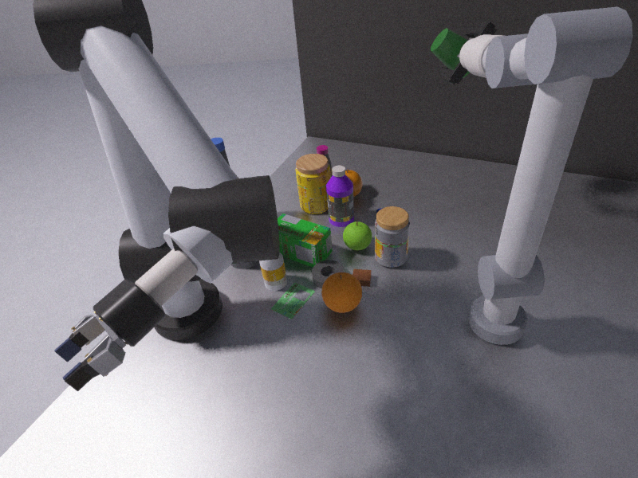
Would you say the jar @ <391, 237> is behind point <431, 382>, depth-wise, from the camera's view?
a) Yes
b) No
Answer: a) Yes
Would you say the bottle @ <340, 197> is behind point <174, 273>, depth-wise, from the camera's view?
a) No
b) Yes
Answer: b) Yes
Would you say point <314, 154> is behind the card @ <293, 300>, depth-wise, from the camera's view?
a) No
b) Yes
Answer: b) Yes
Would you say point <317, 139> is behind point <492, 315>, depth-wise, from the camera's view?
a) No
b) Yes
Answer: b) Yes
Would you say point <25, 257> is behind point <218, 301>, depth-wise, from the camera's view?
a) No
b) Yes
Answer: b) Yes
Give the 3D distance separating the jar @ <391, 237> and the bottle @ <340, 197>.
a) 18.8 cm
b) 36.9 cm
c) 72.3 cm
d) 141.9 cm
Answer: a) 18.8 cm
